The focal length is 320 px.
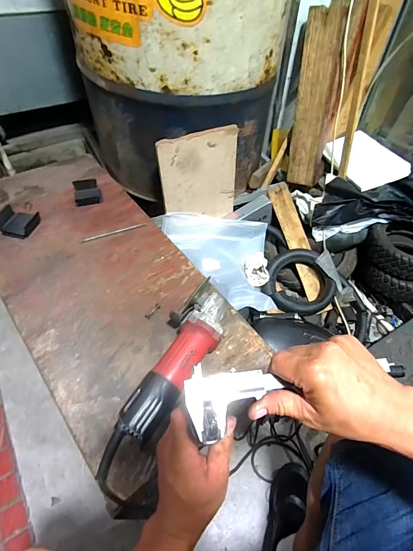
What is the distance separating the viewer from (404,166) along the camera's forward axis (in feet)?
3.187

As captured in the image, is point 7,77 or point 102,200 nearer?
point 102,200

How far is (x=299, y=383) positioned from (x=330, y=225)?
2.716ft

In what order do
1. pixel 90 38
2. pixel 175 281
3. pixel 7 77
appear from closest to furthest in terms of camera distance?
pixel 175 281 → pixel 90 38 → pixel 7 77

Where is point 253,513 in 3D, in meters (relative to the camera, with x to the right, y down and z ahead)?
(0.117, 0.573, 0.723)

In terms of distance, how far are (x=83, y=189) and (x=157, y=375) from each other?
1.789ft

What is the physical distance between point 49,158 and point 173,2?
0.890 metres

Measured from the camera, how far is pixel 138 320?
2.042 ft

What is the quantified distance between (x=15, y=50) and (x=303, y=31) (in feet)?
2.922

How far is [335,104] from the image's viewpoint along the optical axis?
1.024 meters

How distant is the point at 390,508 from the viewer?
0.405 m

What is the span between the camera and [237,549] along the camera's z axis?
0.677m

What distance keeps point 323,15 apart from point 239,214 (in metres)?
0.587

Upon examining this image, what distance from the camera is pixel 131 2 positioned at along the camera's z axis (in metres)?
0.714

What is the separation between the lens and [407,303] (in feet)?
3.296

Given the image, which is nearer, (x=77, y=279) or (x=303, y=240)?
(x=77, y=279)

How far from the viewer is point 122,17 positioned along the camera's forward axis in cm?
74.0

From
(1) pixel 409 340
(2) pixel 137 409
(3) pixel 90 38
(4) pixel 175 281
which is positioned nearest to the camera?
(2) pixel 137 409

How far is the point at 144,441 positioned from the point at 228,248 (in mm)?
724

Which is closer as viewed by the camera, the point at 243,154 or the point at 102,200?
the point at 102,200

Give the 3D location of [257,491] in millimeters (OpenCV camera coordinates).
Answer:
(130, 537, 752)

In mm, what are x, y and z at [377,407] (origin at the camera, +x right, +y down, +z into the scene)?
(158, 122, 274)

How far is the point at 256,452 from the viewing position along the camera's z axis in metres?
0.802
